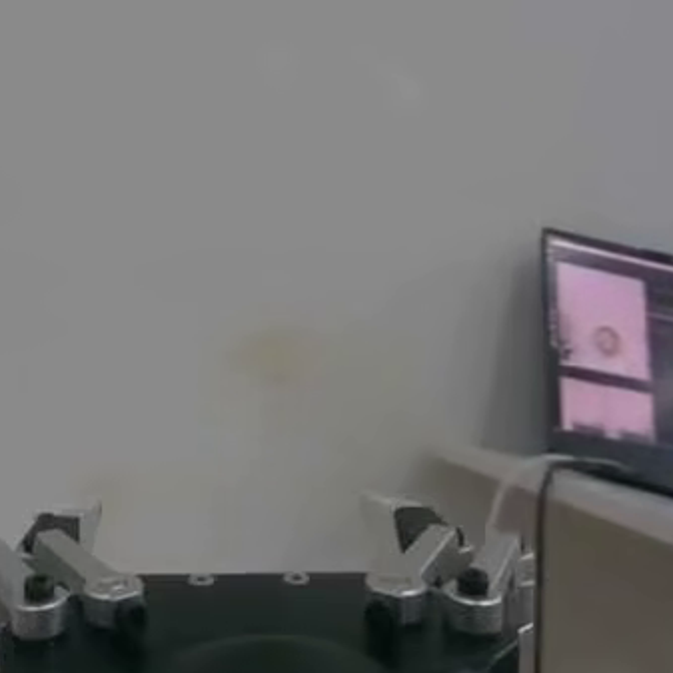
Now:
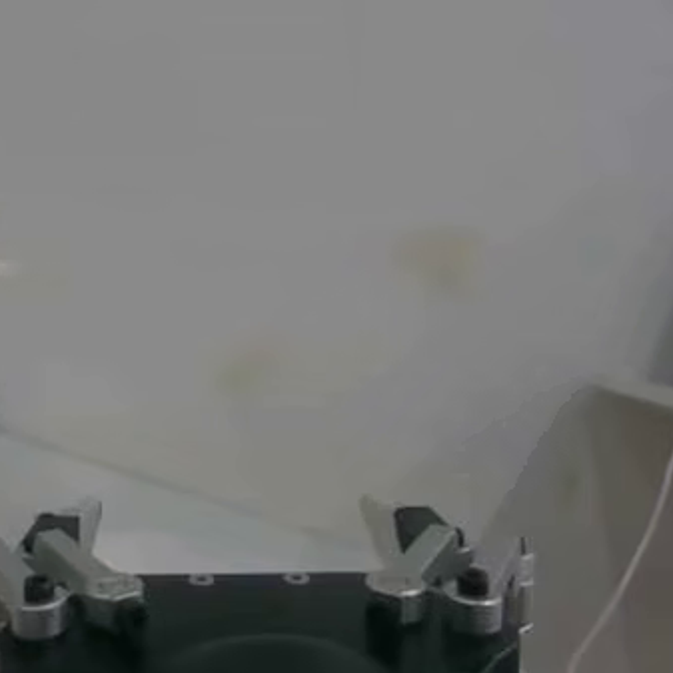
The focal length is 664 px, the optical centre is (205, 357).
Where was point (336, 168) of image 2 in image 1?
[150, 285]
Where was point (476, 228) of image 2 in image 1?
[296, 321]
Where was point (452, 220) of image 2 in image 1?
[272, 317]
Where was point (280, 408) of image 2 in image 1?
[134, 527]
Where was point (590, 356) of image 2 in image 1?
[427, 423]
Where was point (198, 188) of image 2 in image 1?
[15, 325]
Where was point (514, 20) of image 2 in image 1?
[296, 125]
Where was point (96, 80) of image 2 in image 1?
out of view
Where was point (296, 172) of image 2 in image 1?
[111, 295]
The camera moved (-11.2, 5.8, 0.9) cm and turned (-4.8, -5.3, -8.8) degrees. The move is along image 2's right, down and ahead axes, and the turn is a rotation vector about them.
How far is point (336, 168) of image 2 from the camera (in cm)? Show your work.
Match in image 1: (150, 285)
Lens distortion: small
With the camera's turn undone = (150, 285) rotated by (4.8, 5.3, 8.8) degrees = (227, 226)
Shift in x = 227 - 336 = -109 px
Pixels from centre = 227 - 205 = 22 px
Depth = (focal length * move right - pixels from centre * move ahead) / shift = (664 * (-11.2) - 22 * 0.9) / (-109) = (-7436.8 - 19.8) / (-109) = -7456.6 / (-109) = 68.4 cm
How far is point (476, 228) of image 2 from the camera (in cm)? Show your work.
Match in image 1: (296, 321)
Lens distortion: small
With the camera's turn undone = (296, 321) rotated by (4.8, 5.3, 8.8) degrees = (369, 283)
Shift in x = 369 - 476 = -107 px
Pixels from centre = 369 - 205 = 164 px
Depth = (focal length * move right - pixels from centre * move ahead) / shift = (664 * (-11.2) - 164 * 0.9) / (-107) = (-7436.8 - 147.6) / (-107) = -7584.4 / (-107) = 70.9 cm
